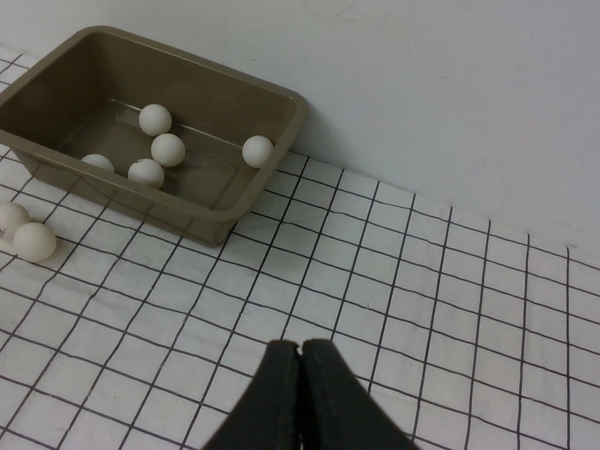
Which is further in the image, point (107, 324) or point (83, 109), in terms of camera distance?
point (83, 109)

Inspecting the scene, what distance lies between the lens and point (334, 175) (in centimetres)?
72.5

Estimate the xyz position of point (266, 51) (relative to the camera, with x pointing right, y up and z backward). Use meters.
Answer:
(-0.039, 0.199, -0.656)

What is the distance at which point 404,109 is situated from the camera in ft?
2.117

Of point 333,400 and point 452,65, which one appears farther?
point 452,65

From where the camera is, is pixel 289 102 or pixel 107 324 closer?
pixel 107 324

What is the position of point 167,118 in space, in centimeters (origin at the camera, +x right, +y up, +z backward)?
(-16.6, 13.3, -70.7)

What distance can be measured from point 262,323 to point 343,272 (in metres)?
0.114

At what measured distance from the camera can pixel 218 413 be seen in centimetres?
50.7

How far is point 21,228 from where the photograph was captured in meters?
0.568

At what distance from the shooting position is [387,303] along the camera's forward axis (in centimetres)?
61.1

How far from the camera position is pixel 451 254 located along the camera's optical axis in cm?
66.9

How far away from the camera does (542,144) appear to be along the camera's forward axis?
0.618 m

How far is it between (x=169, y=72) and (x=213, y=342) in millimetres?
348

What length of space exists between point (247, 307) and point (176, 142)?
0.223 m

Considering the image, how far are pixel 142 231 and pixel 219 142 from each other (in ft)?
0.567

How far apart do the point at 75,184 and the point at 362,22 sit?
0.353 meters

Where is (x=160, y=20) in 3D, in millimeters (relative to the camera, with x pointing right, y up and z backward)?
(-167, 244, -678)

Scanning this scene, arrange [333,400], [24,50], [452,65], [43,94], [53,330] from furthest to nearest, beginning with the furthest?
[24,50] > [43,94] > [452,65] > [53,330] > [333,400]

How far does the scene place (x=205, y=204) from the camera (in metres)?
0.663

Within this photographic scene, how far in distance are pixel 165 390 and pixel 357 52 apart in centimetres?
39.7

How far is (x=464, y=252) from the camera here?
0.673 m

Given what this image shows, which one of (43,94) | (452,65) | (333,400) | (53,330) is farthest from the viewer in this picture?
(43,94)
